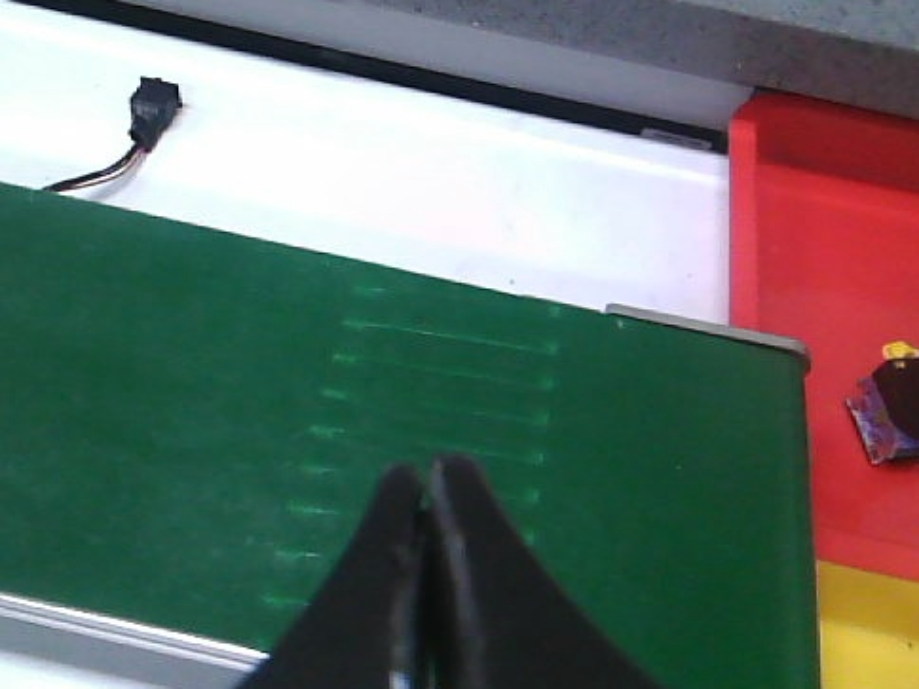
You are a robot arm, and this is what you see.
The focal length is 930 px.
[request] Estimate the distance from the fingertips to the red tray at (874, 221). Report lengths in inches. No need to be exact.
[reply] around 17 in
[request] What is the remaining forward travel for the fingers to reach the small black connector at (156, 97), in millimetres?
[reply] around 389 mm
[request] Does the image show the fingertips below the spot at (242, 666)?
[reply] no
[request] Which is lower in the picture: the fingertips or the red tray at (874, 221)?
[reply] the fingertips
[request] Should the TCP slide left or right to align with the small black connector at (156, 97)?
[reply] left
